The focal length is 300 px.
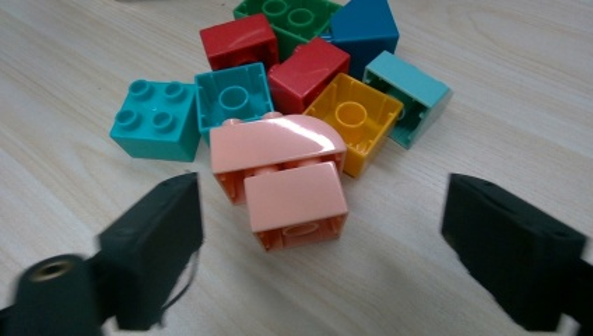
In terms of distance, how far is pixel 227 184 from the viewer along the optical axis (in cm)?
11.0

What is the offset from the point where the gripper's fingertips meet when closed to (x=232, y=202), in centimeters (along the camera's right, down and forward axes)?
(-3.4, 0.5, 1.1)

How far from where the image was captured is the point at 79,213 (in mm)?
135

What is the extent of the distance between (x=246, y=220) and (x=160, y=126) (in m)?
0.054

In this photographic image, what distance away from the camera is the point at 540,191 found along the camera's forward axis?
0.131m

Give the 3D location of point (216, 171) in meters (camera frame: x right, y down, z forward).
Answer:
(-0.027, 0.001, 0.103)

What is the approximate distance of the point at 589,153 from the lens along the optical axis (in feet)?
0.454

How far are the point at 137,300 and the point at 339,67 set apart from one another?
10.9cm

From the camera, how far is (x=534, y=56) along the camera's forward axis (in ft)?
0.546

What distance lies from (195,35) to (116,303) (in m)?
0.167

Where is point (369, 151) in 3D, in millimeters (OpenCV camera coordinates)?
(30, -7, 121)

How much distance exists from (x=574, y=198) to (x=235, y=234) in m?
0.145

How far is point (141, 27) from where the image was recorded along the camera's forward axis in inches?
7.50

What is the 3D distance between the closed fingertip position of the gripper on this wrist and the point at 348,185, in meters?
0.027

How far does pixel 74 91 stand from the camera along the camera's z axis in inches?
6.62

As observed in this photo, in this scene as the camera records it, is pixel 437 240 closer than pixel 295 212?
No

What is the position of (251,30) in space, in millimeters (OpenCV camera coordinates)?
(-20, -64, 138)

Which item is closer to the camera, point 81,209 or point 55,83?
point 81,209

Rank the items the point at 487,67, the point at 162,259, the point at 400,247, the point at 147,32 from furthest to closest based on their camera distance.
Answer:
1. the point at 147,32
2. the point at 487,67
3. the point at 400,247
4. the point at 162,259

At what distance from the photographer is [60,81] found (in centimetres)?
17.2

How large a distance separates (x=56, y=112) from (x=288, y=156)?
141mm

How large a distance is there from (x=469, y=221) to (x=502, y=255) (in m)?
0.013

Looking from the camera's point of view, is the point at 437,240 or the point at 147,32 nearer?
the point at 437,240

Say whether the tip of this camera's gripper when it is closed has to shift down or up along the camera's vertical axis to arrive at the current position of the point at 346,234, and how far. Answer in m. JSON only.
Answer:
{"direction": "down", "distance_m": 0.019}

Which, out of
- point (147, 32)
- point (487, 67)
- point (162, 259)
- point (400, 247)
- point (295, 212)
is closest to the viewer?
point (162, 259)

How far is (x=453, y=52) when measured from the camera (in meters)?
0.169

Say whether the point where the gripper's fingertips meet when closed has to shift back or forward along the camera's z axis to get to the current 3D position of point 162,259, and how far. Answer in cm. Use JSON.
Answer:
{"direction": "back", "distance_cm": 4.4}
